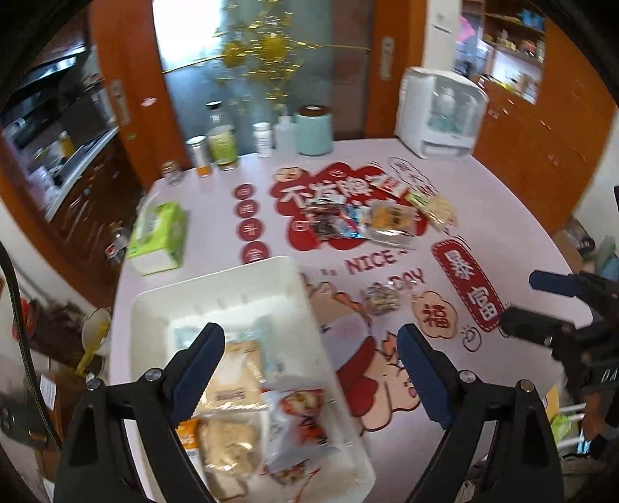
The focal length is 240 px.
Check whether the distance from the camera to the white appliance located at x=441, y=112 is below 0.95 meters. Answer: yes
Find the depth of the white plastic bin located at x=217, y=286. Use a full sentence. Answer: The estimated depth of the white plastic bin located at x=217, y=286 from the camera is 0.309 meters.
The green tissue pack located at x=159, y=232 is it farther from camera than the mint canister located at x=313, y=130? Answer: no
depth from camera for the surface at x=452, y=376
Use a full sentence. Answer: From where the picture was taken, the surface at x=452, y=376 is about 0.067 meters away.
